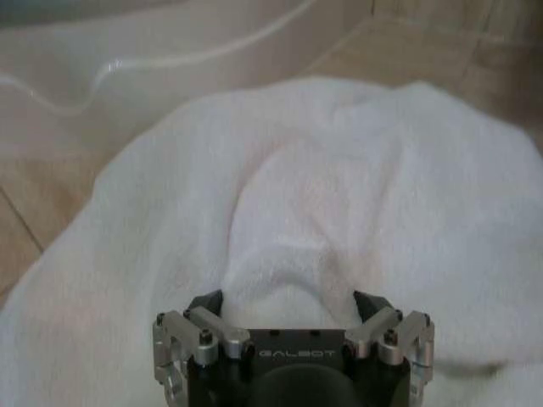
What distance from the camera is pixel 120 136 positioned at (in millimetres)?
432
